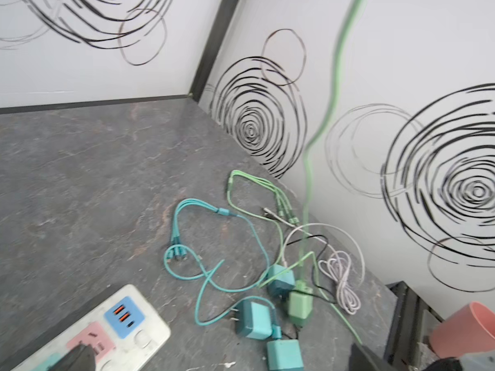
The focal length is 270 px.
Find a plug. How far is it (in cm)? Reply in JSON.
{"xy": [285, 360], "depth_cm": 35.7}
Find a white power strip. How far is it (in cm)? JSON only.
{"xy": [124, 329], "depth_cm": 30.0}
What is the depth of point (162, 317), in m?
0.36
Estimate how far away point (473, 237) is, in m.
0.54
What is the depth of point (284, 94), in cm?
68.9
